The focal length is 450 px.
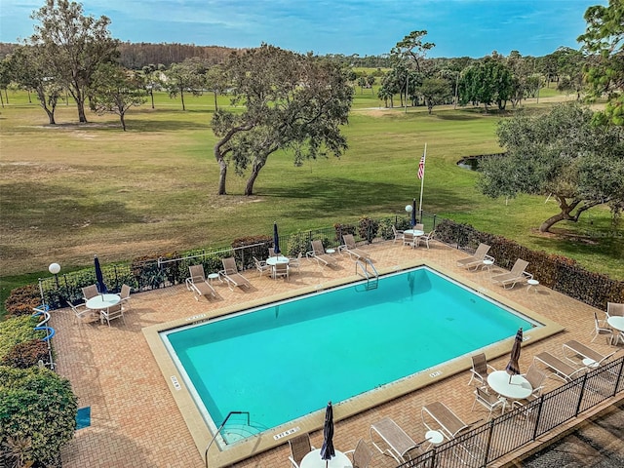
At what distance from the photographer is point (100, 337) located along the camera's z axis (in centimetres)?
1368

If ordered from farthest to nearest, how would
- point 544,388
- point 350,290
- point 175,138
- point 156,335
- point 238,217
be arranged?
1. point 175,138
2. point 238,217
3. point 350,290
4. point 156,335
5. point 544,388

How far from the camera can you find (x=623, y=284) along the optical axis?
48.5ft

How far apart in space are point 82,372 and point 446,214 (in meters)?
21.3

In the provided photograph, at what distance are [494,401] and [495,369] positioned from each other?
1.98 m

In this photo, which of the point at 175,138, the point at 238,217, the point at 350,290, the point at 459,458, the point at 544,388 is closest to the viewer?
the point at 459,458

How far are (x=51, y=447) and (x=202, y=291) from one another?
8.23 meters

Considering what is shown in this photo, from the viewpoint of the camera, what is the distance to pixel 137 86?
220ft

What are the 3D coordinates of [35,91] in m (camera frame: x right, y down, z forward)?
(-43.83, -22.65, 71.88)

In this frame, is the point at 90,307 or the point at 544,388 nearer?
the point at 544,388

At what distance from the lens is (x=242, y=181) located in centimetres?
3647

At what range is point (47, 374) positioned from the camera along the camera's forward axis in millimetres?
9242

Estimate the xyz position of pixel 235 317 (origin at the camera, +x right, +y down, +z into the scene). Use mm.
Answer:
(-2578, 2807, 15266)

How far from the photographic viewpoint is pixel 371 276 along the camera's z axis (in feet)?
59.5

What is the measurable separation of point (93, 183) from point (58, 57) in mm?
46239

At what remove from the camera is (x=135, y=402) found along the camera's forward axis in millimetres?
10961

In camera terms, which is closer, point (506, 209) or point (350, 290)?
point (350, 290)

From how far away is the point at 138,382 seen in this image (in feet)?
38.4

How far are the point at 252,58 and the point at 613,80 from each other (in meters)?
19.8

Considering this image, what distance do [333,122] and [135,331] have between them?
2067cm

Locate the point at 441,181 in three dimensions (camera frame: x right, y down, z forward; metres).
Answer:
(10.52, -4.25, 36.91)

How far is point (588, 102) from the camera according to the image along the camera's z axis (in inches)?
587

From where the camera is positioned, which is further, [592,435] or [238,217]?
[238,217]
